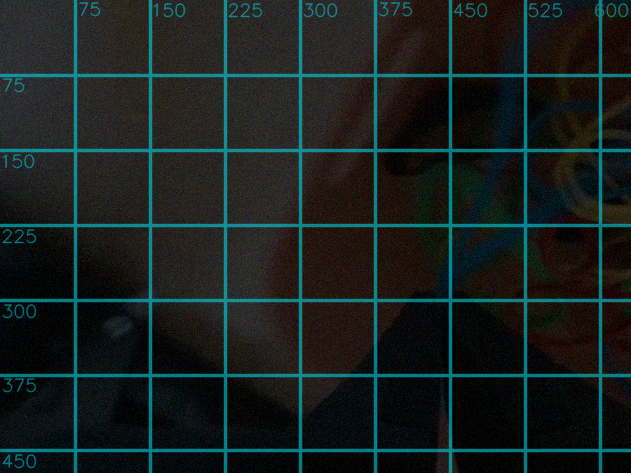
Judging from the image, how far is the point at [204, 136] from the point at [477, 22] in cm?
11.9 cm.
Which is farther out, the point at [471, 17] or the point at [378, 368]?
The point at [471, 17].
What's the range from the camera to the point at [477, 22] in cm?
17.4 cm.
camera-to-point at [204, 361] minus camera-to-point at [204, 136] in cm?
5.3 cm.
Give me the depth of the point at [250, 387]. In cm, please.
28.6 cm.
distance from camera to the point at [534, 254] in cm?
17.1 cm.
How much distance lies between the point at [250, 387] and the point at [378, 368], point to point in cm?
22.5 cm.
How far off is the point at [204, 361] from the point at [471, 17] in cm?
20.6 cm.
